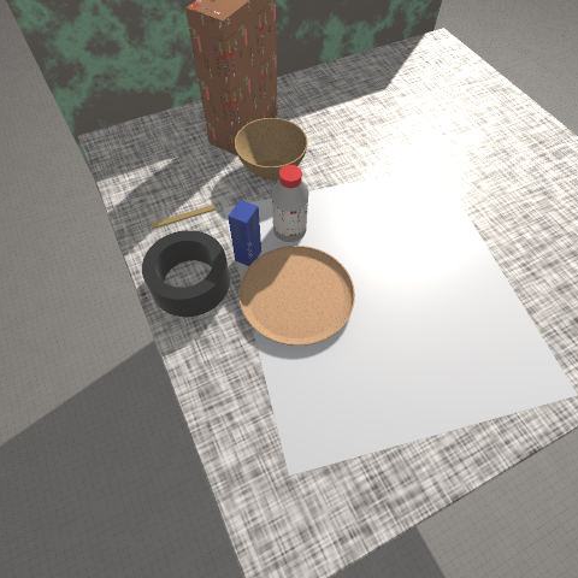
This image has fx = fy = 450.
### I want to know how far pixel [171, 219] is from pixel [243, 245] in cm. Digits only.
15

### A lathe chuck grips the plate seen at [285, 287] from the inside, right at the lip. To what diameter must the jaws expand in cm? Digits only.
16

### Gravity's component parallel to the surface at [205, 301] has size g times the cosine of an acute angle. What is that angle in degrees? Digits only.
0

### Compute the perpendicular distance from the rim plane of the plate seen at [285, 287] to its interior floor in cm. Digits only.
1

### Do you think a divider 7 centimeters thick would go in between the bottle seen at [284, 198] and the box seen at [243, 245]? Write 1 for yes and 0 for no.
0

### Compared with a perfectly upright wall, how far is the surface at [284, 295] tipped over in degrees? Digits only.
90

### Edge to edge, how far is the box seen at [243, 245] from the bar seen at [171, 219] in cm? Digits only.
9

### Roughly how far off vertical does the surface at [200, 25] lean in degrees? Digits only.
0

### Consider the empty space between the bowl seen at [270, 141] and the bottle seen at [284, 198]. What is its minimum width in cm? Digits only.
5

